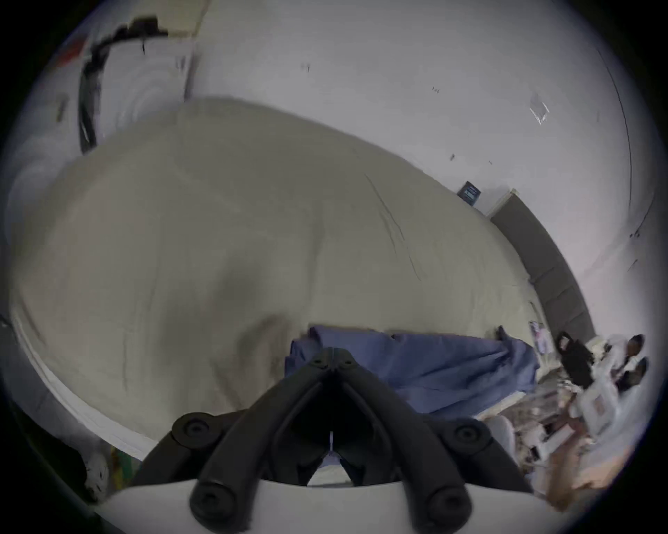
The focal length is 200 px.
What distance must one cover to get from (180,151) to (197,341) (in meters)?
0.377

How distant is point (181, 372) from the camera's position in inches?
4.63

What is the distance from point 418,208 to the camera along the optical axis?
52.2 cm

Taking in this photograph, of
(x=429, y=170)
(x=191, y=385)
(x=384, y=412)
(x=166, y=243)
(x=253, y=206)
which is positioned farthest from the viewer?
(x=429, y=170)

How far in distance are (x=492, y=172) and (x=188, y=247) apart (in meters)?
1.610

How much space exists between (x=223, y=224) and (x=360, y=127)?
99.1 centimetres

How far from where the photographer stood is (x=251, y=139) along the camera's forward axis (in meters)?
0.390

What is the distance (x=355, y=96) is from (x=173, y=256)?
1.060m

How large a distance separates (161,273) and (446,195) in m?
1.104

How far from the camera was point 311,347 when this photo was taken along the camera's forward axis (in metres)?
0.176

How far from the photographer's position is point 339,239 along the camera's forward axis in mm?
295

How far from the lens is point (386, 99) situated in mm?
739

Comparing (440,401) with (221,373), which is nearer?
(221,373)

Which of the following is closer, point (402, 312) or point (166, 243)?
point (166, 243)

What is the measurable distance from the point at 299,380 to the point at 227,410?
0.108m

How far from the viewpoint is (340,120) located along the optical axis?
2.785 feet

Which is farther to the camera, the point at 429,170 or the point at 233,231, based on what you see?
the point at 429,170

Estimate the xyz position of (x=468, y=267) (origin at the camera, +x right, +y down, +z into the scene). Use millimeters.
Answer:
(365, 0, 461)

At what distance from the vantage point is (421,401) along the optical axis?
18.9 centimetres

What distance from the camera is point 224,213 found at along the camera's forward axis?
0.759 ft

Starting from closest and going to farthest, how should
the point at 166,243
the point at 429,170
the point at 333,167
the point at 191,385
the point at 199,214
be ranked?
the point at 191,385 < the point at 166,243 < the point at 199,214 < the point at 333,167 < the point at 429,170

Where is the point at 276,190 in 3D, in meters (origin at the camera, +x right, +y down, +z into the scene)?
(-0.097, -0.128, 0.302)

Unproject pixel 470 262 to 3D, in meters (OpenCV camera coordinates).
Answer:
(0.399, -0.015, 0.490)
